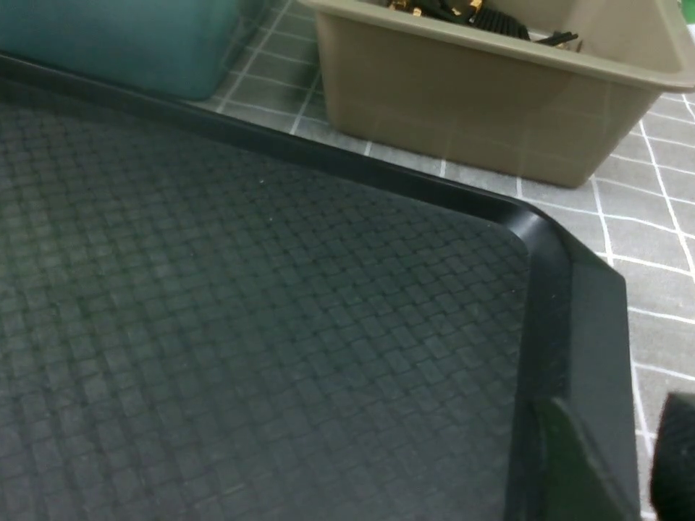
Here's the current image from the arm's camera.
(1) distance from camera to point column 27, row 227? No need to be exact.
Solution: About 30 centimetres
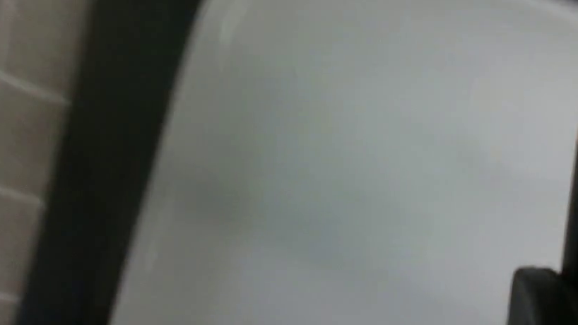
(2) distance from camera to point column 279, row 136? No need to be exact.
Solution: About 22 centimetres
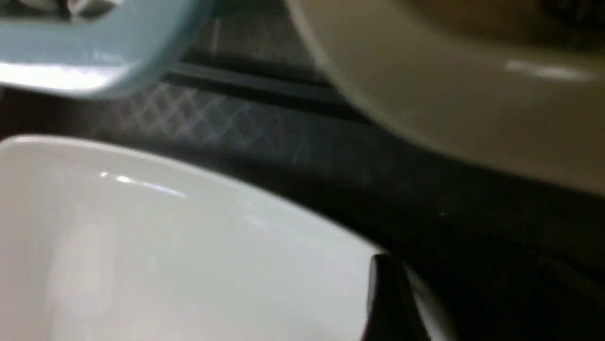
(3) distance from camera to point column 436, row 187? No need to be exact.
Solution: About 14 centimetres
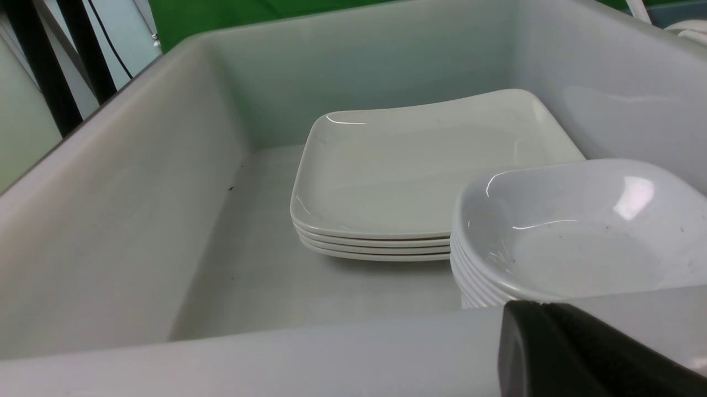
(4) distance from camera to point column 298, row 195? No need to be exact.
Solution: About 40 centimetres
